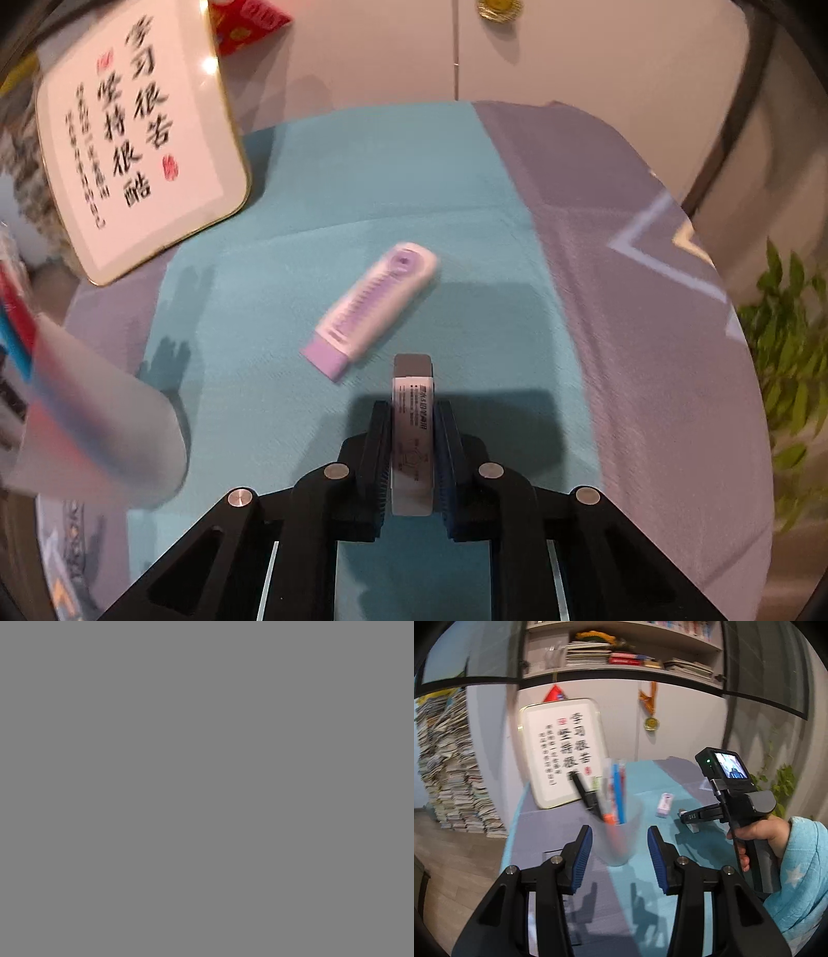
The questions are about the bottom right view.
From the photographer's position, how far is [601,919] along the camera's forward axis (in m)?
0.15

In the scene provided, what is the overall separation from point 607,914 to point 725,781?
0.719 feet

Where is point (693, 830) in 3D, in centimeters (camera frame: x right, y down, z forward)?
(13.8, 7.9, 28.0)

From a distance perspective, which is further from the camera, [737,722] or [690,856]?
[737,722]

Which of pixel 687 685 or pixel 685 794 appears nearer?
pixel 685 794

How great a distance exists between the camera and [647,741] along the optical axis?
0.71 meters

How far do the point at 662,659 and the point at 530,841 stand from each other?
103.2 centimetres

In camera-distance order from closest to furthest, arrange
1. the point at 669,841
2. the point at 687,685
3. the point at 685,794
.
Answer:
1. the point at 669,841
2. the point at 685,794
3. the point at 687,685

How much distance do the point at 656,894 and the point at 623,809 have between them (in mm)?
132

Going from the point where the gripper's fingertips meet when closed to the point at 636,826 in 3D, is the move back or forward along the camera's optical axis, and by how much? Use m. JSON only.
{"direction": "forward", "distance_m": 0.069}

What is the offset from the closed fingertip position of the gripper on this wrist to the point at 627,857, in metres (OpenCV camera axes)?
(0.009, 0.068, 0.093)

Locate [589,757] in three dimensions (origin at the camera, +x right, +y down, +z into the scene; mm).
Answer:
(-77, -78, 364)

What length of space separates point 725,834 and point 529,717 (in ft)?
1.61

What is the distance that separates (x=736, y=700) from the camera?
645mm

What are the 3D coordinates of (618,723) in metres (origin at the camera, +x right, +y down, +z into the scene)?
(-0.013, -0.282, 0.640)

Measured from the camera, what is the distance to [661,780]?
449 mm

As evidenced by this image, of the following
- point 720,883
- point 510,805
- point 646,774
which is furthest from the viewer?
point 510,805

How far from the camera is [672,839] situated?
0.27 metres

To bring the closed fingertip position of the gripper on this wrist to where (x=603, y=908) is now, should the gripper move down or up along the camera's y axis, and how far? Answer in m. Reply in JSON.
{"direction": "down", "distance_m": 0.119}

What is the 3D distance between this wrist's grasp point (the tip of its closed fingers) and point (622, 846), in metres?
0.08

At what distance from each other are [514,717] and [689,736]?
0.83 m

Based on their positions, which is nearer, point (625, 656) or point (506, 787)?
point (625, 656)

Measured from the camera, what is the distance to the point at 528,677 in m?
0.45

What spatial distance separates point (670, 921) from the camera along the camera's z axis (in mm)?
143

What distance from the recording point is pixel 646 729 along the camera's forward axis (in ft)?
2.19

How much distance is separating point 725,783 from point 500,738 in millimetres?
734

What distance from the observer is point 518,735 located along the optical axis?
55.0cm
